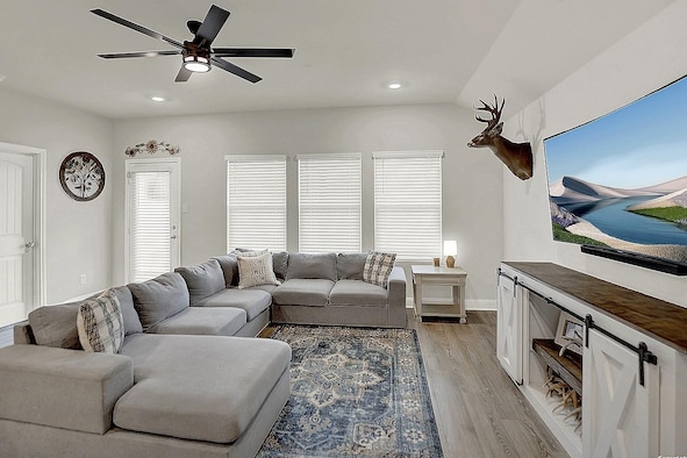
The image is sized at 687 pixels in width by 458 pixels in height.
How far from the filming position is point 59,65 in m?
3.51

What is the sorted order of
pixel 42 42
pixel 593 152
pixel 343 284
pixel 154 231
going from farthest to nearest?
pixel 154 231 → pixel 343 284 → pixel 42 42 → pixel 593 152

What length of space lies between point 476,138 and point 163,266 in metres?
4.83

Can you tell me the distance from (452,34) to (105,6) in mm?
2702

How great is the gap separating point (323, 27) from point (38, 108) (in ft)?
13.3

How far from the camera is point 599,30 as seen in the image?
2.37 metres

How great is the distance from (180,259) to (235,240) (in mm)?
942

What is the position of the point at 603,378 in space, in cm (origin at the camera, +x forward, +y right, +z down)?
(165, 119, 68)

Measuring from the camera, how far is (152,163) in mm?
5415

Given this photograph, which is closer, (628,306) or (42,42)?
(628,306)

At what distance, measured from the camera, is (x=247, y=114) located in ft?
17.1

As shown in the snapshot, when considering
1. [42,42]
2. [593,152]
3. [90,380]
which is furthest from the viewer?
[42,42]

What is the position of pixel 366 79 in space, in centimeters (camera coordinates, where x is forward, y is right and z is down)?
(395, 26, -169)

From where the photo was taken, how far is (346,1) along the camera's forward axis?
2.48 meters

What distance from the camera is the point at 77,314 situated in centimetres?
210

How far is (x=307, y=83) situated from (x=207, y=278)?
8.07 feet

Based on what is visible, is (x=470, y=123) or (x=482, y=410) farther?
(x=470, y=123)

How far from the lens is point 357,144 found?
4988 millimetres

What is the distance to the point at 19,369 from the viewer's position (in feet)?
5.86

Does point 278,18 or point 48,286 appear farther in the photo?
point 48,286

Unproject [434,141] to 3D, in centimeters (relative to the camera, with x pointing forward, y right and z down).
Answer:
(486, 125, -121)

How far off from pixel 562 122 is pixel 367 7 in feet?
6.50

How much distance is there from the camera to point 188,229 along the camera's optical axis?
5.37 m
